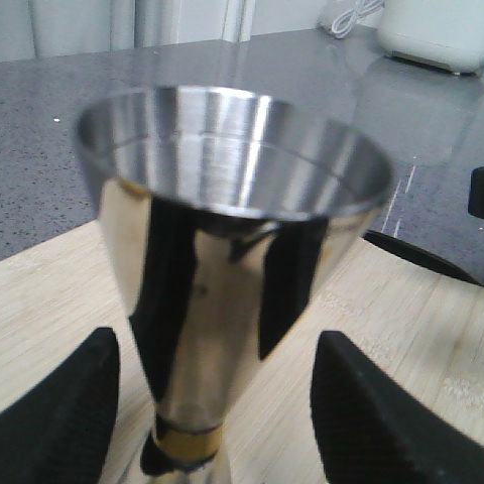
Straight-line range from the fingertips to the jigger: five centimetres.
